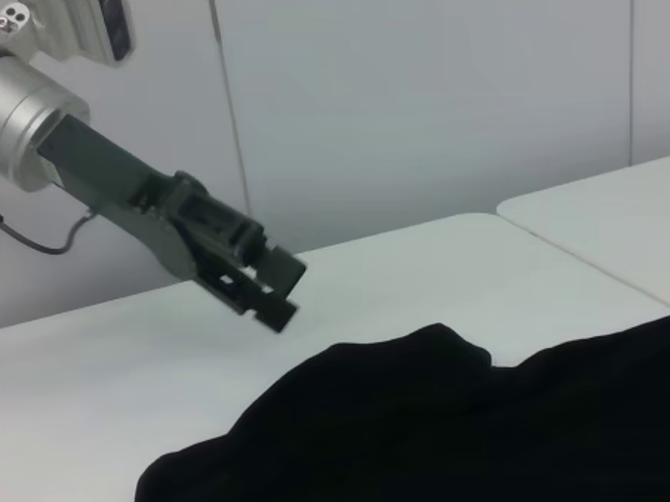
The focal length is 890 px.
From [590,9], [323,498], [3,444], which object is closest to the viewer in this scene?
[323,498]

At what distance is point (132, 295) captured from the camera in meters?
0.82

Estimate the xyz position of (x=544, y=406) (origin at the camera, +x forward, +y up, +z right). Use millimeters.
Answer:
(498, -86, 116)

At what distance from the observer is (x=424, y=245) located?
75.7cm

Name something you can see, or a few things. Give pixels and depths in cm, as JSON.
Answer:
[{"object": "shirt", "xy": [507, 484], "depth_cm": 44.0}]

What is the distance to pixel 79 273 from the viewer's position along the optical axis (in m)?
0.79

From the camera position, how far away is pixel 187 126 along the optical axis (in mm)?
795

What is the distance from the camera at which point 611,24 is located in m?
0.85

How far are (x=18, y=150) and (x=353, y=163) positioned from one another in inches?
15.47

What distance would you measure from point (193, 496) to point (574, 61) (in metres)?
0.59

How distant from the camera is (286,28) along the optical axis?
78.4cm

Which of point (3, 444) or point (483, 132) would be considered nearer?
point (3, 444)

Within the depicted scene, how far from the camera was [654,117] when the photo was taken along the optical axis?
2.964ft

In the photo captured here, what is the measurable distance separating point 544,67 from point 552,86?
0.84 inches

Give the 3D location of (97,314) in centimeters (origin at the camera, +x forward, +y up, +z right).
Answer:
(71.7, -5.1, -19.1)

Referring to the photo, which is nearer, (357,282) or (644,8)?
(357,282)

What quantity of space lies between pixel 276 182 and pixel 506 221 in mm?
212

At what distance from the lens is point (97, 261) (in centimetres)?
79.7
